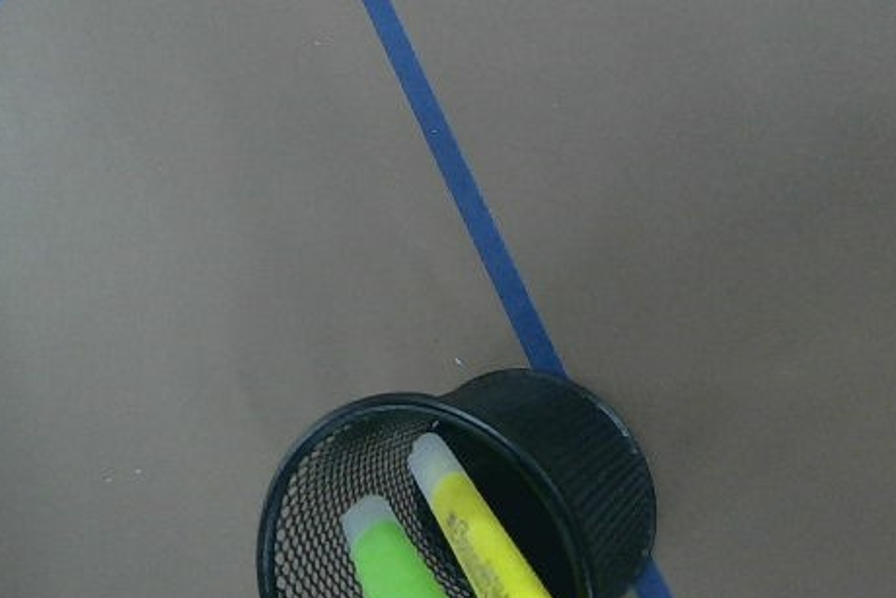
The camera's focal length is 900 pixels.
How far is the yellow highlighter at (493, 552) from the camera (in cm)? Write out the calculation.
Real span ≈ 1.2 cm
Edge pixels: (466, 572), (510, 541)
Span in pixels = sqrt((510 - 466)^2 + (572 - 541)^2) = 54 px
Depth = focal length * real span / span in pixels = 900 * 1.2 / 54 = 20.0 cm
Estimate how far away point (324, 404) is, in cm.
34.0
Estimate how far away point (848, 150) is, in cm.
26.9
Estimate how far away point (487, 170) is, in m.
0.318
